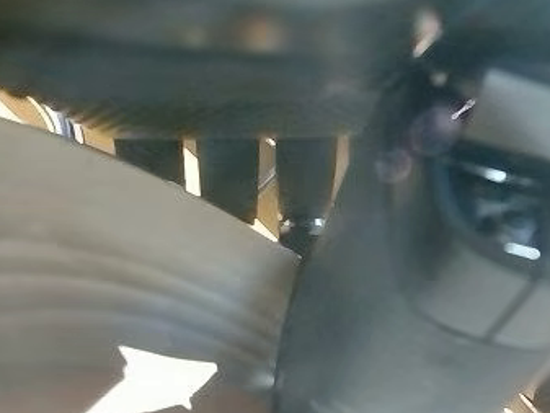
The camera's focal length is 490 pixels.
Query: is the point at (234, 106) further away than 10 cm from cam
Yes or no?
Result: No
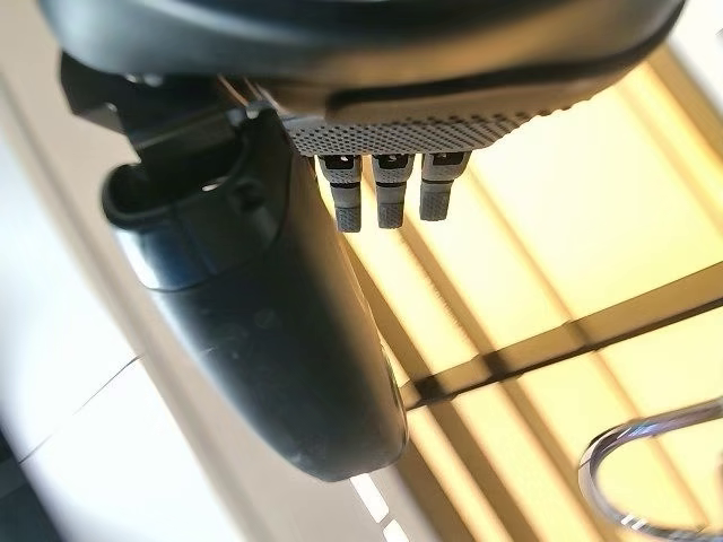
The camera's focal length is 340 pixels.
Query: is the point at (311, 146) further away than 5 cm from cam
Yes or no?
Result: Yes
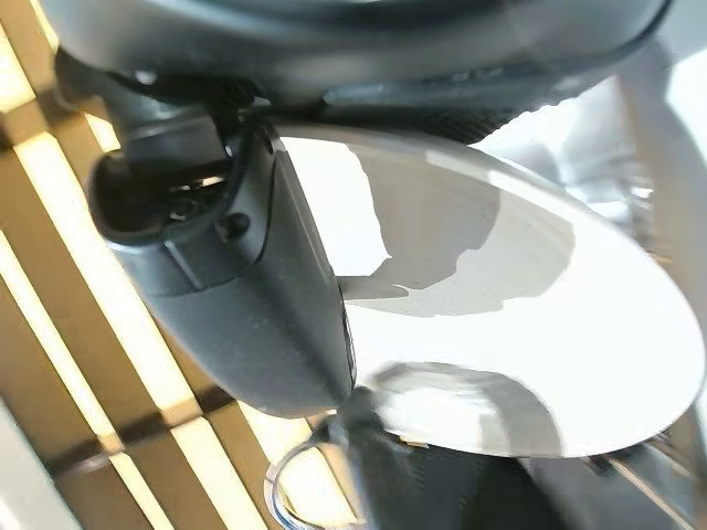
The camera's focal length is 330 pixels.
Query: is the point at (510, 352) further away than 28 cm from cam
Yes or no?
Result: No
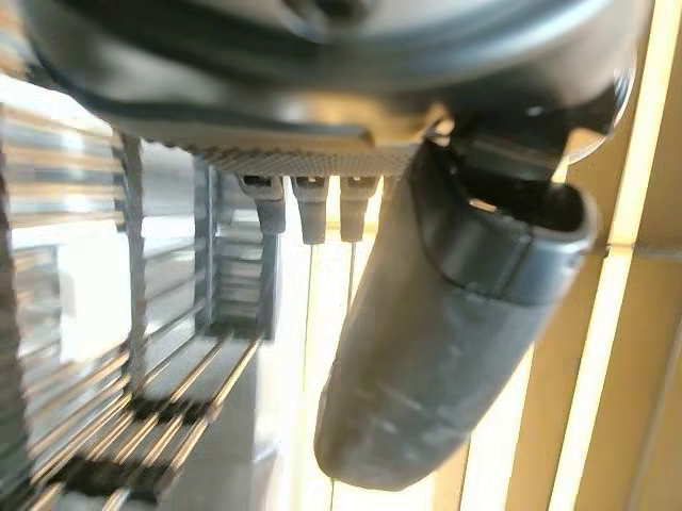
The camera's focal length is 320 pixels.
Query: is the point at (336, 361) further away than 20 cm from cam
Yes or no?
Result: No
